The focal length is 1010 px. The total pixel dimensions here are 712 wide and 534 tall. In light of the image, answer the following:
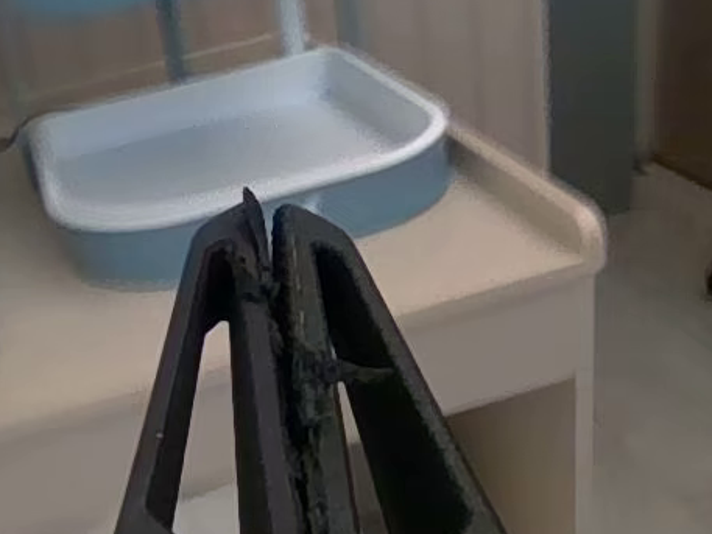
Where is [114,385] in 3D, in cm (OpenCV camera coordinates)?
(-16.2, 7.9, 66.3)

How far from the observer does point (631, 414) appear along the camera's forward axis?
1.97m

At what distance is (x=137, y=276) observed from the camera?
774mm

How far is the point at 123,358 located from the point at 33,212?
12.03 inches

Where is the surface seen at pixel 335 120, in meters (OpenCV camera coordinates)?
(-0.025, -0.148, 1.037)

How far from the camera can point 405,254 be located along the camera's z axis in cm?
78.7

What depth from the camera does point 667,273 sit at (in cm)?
237.7

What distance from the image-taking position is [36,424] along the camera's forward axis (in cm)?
64.3

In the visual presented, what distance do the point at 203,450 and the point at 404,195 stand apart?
276 millimetres

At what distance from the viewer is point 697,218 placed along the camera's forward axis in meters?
2.56

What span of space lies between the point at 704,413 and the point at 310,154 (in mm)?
1256

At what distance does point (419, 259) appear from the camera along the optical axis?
0.78 m

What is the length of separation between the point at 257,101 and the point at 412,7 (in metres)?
0.36

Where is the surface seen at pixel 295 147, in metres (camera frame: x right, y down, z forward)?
(-0.062, -0.116, 0.985)

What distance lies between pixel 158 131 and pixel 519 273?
469mm

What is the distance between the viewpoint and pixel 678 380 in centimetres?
204.7

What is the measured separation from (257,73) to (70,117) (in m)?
0.20

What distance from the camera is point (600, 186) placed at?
262.6 centimetres
